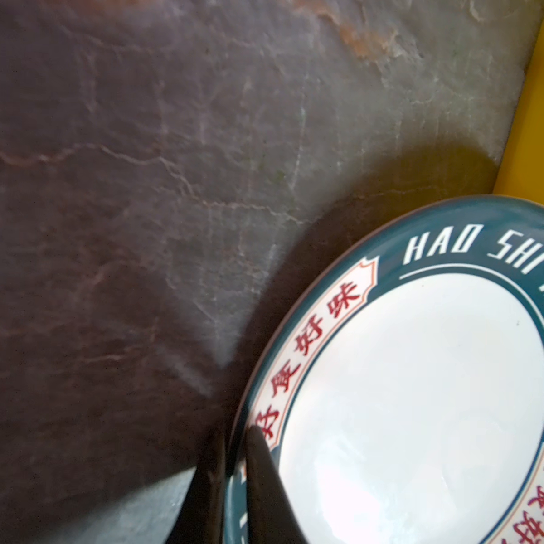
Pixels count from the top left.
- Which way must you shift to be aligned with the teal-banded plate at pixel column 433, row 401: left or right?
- right
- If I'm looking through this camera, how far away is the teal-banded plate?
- approx. 12.7 cm
